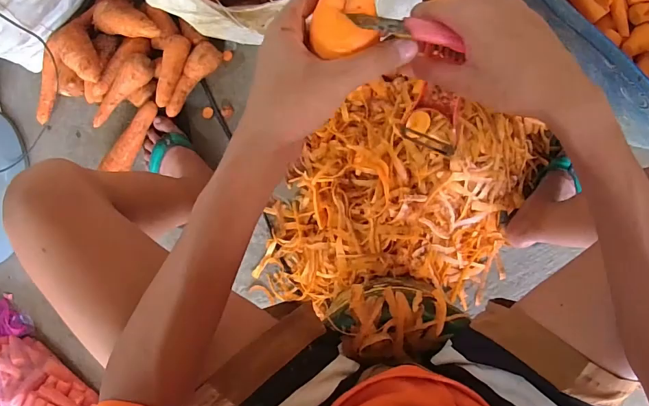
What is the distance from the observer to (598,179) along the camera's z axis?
24.8 cm

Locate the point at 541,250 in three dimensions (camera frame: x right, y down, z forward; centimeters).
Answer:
(42.8, 8.4, 76.0)

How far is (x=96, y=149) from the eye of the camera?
0.85 metres

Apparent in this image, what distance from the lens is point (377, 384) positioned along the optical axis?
378mm

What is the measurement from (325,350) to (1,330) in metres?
0.97

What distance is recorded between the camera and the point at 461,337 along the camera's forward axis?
1.462 ft

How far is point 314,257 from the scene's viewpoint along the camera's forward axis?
76.7cm

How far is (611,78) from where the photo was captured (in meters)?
0.53

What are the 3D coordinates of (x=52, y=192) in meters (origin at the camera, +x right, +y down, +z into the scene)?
(-0.226, -0.016, 0.302)

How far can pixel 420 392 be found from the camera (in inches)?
14.09

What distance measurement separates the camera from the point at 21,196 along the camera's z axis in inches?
11.80

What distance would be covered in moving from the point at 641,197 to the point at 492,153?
44.1 centimetres

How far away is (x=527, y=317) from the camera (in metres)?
0.38

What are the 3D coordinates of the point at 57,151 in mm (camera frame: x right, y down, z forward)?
(-626, -141, 857)
